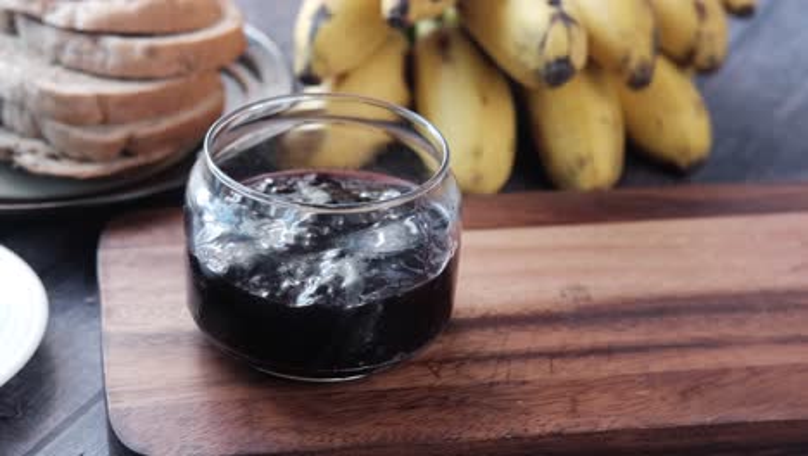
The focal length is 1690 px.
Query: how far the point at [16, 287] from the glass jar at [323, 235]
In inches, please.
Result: 4.3 in
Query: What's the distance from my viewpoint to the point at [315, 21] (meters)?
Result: 0.602 m
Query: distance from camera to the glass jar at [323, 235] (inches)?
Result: 19.1 in
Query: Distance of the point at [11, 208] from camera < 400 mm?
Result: no
